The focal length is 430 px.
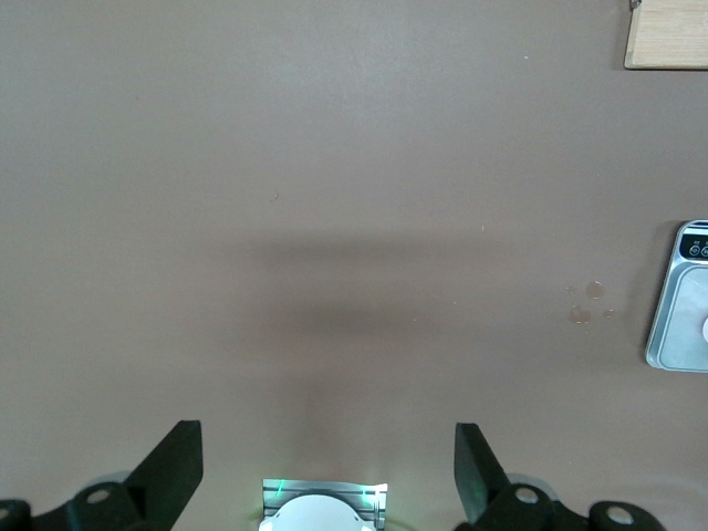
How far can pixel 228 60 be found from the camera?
496 millimetres

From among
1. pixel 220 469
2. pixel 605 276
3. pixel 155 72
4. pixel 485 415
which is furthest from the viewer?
pixel 220 469

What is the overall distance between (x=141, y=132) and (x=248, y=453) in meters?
0.480

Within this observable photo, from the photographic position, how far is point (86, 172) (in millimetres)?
537

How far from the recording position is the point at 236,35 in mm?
488

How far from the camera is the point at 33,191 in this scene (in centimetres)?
54.6

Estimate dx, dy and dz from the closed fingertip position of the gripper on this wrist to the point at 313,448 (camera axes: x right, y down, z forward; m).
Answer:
(-0.056, 0.209, 0.487)

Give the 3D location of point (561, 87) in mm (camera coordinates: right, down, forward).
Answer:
(238, -213, 495)

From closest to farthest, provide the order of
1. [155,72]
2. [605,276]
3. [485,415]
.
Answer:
[155,72] < [605,276] < [485,415]

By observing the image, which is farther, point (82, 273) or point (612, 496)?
point (612, 496)

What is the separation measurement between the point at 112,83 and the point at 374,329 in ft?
1.462

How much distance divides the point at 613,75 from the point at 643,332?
13.26 inches

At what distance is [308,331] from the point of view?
594 millimetres

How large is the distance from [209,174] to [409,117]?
0.840 ft

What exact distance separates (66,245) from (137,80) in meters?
0.238

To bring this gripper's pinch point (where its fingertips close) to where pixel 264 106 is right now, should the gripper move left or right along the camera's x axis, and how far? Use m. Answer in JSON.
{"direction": "left", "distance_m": 0.100}

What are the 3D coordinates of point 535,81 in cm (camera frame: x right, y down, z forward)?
(20.7, -22.0, 49.4)

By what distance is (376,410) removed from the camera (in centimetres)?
62.8

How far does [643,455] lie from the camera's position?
63.9 centimetres

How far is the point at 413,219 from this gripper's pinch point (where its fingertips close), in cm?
40.9

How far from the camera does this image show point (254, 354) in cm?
60.6

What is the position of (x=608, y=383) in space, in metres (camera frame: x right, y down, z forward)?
(0.358, 0.161, 0.606)

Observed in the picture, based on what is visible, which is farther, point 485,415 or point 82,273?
point 485,415

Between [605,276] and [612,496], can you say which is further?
[612,496]

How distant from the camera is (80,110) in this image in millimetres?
515

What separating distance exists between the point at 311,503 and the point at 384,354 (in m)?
0.270

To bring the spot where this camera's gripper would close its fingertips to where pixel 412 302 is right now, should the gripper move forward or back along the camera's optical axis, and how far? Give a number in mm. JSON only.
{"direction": "forward", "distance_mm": 413}
